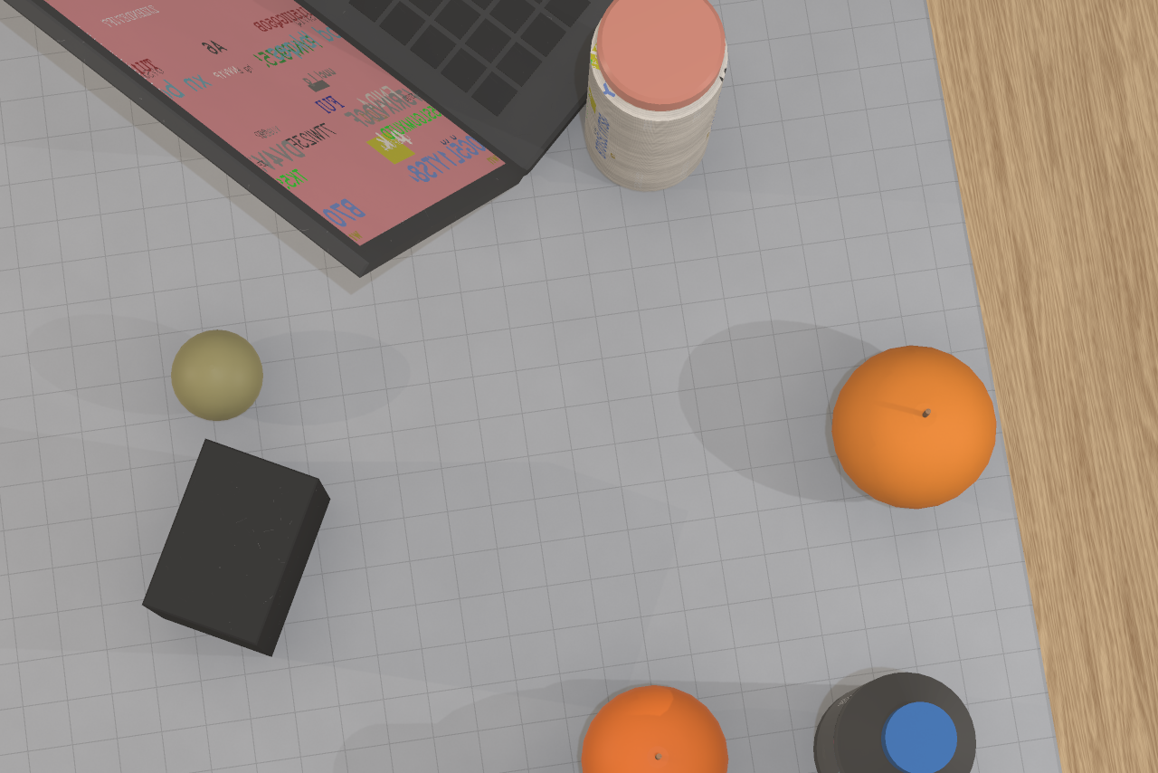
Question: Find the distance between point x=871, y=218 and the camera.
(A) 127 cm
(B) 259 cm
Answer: A

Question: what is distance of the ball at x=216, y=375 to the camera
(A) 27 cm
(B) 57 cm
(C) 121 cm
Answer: C

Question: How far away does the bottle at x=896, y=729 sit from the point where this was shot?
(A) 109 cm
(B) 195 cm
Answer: A

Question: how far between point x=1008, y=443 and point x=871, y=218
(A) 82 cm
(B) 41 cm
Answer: A

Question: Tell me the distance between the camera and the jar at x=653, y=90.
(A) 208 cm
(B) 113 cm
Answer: B

